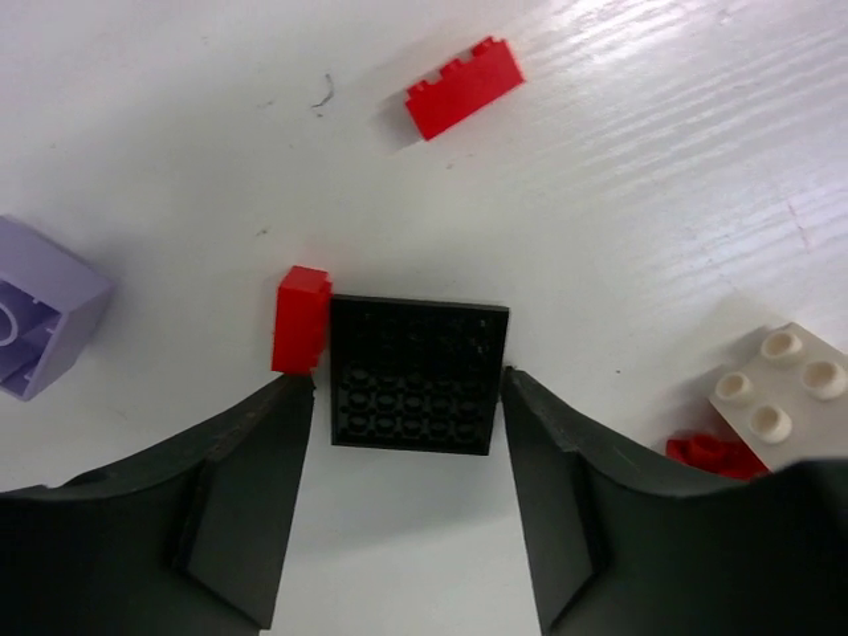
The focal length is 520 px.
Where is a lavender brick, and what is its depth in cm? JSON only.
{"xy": [41, 325], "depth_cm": 12.4}
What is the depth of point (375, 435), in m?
0.155
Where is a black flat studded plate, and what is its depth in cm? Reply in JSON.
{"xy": [418, 375], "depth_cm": 14.7}
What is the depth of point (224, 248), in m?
0.135
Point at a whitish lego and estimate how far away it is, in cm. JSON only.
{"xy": [782, 398], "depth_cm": 13.1}
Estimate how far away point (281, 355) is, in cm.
13.2
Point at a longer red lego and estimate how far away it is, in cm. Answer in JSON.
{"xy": [463, 88], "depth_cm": 10.6}
